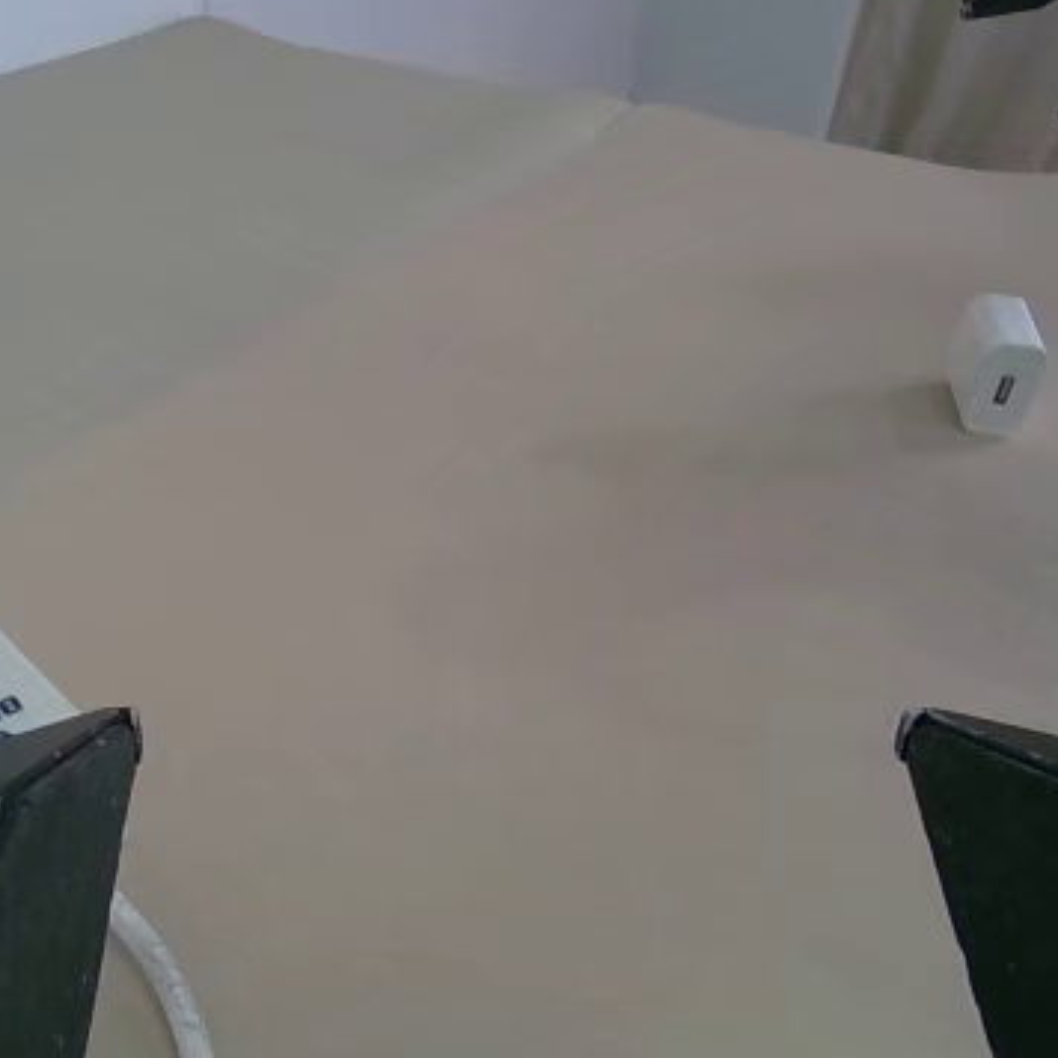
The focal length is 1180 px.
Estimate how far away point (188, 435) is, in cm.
42.2
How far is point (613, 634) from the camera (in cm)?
34.1
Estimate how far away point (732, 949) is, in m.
0.258
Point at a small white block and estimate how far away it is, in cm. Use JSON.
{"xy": [997, 361], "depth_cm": 43.2}
